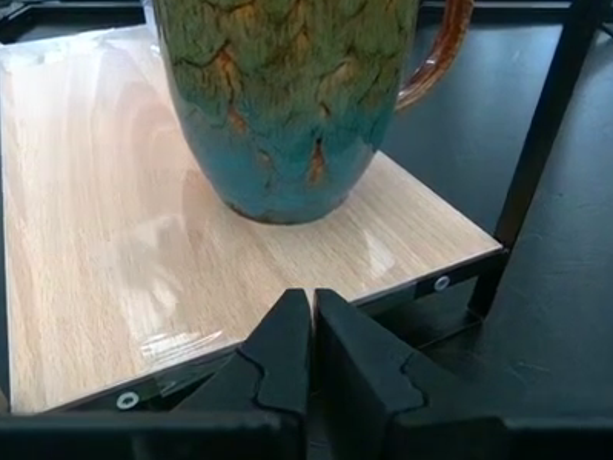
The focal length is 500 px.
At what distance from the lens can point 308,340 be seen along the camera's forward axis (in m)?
0.08

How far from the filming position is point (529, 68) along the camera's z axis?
21.26 inches

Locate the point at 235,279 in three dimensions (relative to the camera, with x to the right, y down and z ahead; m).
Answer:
(-0.029, 0.020, 0.203)

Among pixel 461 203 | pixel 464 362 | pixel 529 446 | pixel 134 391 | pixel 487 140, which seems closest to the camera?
pixel 529 446

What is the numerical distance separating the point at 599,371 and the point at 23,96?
1.281 ft

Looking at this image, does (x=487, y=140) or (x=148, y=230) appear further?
(x=487, y=140)

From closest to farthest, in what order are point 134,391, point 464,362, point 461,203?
point 134,391
point 464,362
point 461,203

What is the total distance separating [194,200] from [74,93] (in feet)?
0.57

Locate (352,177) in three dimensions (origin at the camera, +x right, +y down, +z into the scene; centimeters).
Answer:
(1.9, -2.3, 21.8)

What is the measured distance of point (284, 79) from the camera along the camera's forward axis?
0.17 metres

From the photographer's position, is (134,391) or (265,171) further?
(265,171)

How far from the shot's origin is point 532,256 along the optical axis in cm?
29.9

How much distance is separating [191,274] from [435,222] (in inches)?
4.48

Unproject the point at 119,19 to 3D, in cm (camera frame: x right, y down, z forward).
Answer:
(-26.1, -29.3, 66.8)

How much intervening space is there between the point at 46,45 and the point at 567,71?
43.0 cm

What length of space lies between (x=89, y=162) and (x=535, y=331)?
251 millimetres

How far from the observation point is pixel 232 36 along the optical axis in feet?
0.53

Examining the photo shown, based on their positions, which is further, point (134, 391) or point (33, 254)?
point (33, 254)

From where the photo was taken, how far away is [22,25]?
638 millimetres

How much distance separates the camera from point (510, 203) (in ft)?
0.70

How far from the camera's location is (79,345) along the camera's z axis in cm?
17.4

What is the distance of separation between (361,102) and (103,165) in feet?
0.52

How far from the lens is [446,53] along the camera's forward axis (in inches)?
9.72
